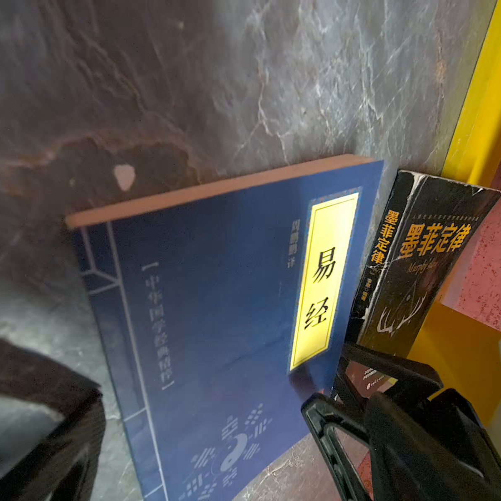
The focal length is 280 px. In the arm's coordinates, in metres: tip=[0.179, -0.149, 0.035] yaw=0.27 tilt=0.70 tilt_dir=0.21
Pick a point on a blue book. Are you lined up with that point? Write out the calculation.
Blue book: at (220, 268)
Spot straight below the gripper: (195, 366)
Offset right in the picture ≈ 0.013 m
Offset up in the picture ≈ 0.037 m
Picture right, in the arm's axes = (cos(yaw), sin(yaw)) = (cos(0.27), sin(0.27)) = (0.964, 0.267)
Picture up, in the arm's axes = (-sin(yaw), cos(yaw)) = (-0.267, 0.964)
Move = offset right × picture right + offset up × picture up = 0.013 × (0.964, 0.267) + 0.037 × (-0.267, 0.964) = (0.003, 0.039) m
Target = tip + move = (0.179, -0.149) + (0.003, 0.039) = (0.182, -0.110) m
Length of the move = √(0.003² + 0.039²) = 0.039 m
Lined up (within 0.02 m)? 0.039 ≥ 0.02, so no
